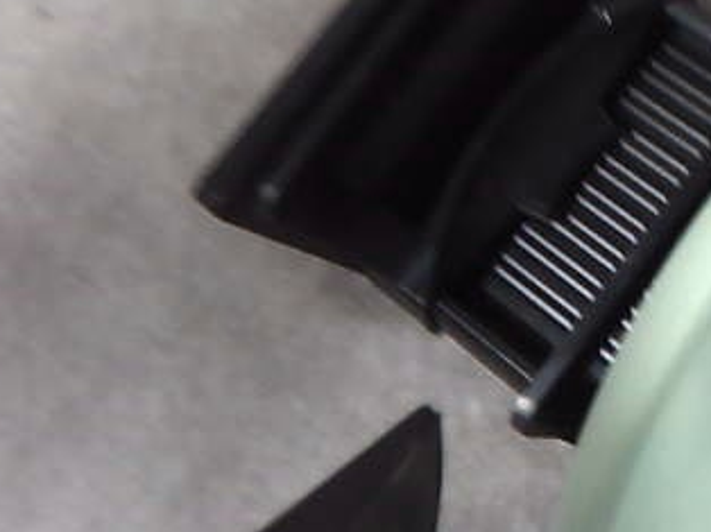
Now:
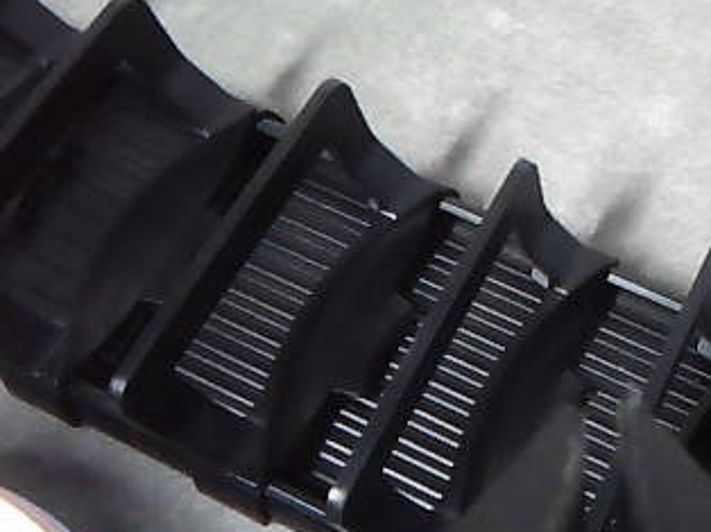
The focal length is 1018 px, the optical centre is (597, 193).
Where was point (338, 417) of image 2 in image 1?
out of view
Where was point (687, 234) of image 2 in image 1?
out of view
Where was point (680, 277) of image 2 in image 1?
out of view
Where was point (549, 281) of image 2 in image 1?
out of view
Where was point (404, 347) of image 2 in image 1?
out of view
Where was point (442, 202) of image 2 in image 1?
out of view
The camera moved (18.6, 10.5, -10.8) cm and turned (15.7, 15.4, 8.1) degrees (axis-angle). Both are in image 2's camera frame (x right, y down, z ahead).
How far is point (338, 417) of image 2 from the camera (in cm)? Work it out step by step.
Same point in image 1: out of view, so can't triangulate
Estimated depth ≈ 31.6 cm
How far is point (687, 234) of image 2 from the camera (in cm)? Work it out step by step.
Same point in image 1: out of view, so can't triangulate
Estimated depth ≈ 35.2 cm
